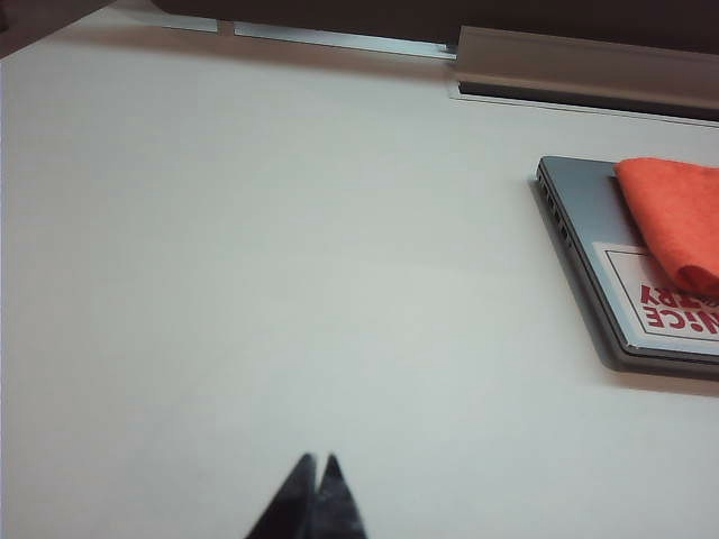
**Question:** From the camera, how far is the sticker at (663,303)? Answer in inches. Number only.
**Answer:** 11.8

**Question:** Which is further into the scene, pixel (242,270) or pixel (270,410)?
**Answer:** pixel (242,270)

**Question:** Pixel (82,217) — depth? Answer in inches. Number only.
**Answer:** 13.8

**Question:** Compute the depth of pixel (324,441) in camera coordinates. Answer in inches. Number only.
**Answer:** 9.1

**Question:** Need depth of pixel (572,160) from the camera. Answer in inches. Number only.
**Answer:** 17.5

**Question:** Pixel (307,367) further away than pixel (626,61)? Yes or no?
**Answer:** no

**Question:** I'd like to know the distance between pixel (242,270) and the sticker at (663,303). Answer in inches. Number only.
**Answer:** 10.0

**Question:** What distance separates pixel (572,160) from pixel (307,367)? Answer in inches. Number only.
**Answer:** 12.3

